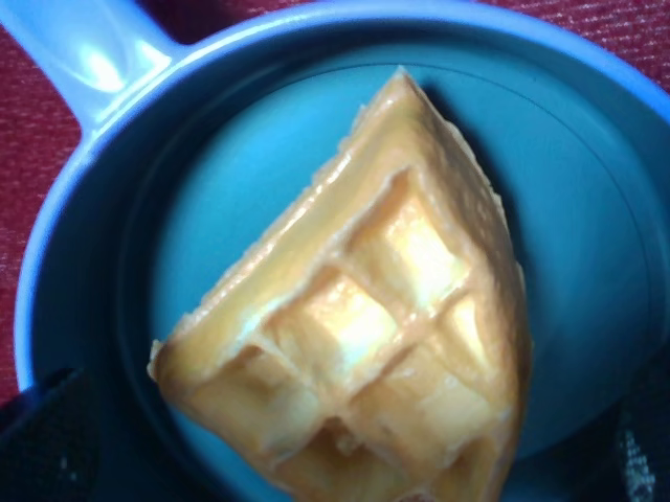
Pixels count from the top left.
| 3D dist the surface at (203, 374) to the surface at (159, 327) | 4.0cm |
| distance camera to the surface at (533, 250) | 14.8cm |
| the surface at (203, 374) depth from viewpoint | 12.6cm |
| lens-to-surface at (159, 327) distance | 16.1cm |
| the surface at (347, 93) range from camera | 14.0cm |
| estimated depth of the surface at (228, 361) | 12.3cm |
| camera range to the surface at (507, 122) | 13.9cm |
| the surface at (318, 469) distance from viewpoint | 12.9cm |
